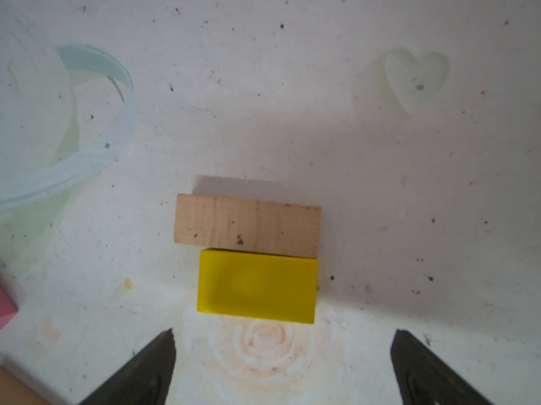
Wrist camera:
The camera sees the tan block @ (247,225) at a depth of 116 mm.
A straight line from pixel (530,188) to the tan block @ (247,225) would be 147 mm long.
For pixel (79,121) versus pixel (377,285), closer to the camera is pixel (377,285).
